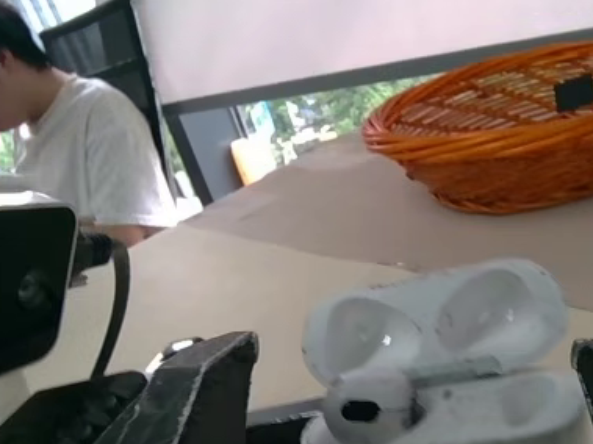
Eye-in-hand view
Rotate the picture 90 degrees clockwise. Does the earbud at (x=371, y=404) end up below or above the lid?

above

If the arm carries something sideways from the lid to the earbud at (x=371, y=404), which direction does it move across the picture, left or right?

left

